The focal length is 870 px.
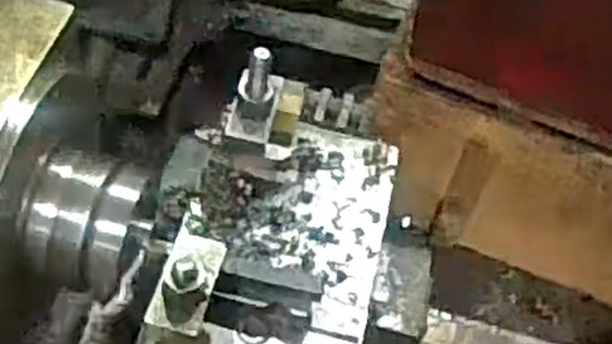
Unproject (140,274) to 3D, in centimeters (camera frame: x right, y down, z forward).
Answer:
(-8.4, 5.2, 44.0)

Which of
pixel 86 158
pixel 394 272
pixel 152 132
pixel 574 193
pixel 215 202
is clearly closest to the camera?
pixel 86 158

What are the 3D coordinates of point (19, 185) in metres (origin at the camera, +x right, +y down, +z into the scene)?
(-0.141, 0.007, 0.421)

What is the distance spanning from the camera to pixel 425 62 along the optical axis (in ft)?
2.027

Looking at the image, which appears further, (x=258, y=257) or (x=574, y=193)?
(x=574, y=193)

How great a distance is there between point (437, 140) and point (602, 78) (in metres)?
0.138

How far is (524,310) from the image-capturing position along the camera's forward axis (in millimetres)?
718

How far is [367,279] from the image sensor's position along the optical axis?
0.492m

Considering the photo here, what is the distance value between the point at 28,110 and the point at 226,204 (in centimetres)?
13.7

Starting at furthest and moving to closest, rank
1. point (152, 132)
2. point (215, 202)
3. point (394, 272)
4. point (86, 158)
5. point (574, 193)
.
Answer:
point (152, 132) > point (574, 193) > point (394, 272) > point (215, 202) > point (86, 158)

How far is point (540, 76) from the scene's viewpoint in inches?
23.31

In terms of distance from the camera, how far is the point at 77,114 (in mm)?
672

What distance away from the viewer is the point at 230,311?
1.513ft

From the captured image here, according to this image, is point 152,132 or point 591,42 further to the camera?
point 152,132

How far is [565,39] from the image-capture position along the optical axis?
1.858 ft

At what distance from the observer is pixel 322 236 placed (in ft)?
1.654

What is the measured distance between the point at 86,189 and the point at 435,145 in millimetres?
323

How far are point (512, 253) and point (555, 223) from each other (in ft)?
0.171

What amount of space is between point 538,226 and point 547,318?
0.272 ft

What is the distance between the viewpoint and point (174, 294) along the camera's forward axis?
411mm

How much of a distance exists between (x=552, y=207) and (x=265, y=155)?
267 mm

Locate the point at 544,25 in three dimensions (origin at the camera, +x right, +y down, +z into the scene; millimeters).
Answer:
(151, -93, 563)

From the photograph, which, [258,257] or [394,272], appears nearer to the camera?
[258,257]
